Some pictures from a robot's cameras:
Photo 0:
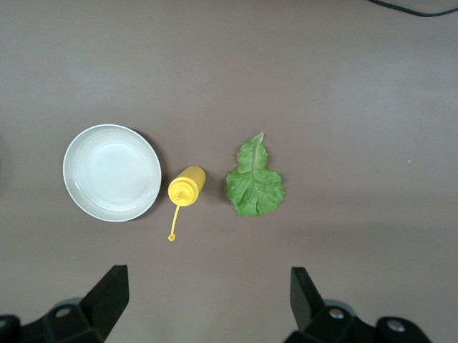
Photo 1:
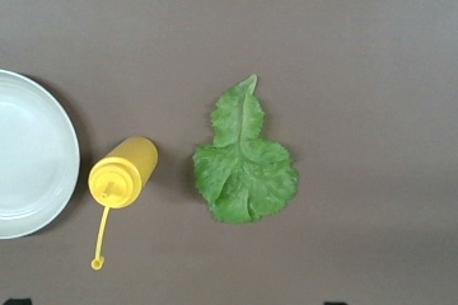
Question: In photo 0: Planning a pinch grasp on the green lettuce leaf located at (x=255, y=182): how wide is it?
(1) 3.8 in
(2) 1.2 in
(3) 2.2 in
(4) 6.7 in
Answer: 1

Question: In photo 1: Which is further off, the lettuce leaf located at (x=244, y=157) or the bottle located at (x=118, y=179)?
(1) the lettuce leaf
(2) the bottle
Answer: 1

